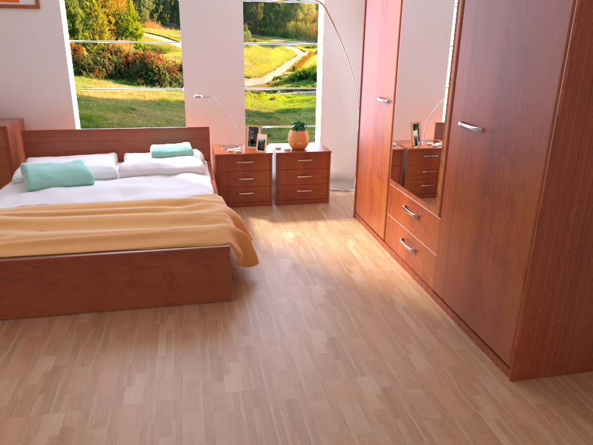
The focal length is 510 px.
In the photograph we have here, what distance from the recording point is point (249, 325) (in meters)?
2.36

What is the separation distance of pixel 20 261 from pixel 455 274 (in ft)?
6.49

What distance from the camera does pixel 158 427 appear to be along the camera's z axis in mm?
1734

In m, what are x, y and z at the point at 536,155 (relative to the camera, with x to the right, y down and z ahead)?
(0.83, -0.23, 1.78)

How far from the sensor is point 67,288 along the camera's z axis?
239cm

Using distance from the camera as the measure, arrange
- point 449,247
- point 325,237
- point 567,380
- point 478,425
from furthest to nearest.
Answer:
1. point 325,237
2. point 449,247
3. point 567,380
4. point 478,425

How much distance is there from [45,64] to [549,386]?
4.06 metres

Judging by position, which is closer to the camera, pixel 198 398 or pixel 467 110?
pixel 198 398

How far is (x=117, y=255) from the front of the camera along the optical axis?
2.39 metres

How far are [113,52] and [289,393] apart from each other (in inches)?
208

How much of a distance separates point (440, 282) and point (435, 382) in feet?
2.16

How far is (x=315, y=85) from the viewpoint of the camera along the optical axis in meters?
6.34

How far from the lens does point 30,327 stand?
232 centimetres

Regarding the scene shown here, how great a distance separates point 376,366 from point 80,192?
2.18 meters

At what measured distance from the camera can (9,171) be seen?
12.7 ft

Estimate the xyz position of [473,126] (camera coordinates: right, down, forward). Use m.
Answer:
(0.74, -0.41, 2.16)

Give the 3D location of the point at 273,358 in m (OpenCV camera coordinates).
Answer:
(-0.09, 0.56, 2.12)

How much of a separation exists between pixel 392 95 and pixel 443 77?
64 centimetres

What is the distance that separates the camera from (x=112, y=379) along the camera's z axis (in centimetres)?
198

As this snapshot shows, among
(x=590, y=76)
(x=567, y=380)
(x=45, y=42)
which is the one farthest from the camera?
(x=45, y=42)

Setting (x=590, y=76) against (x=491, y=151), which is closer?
(x=590, y=76)

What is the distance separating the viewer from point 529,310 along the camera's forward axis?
1894 mm

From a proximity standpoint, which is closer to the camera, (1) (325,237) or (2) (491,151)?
(2) (491,151)
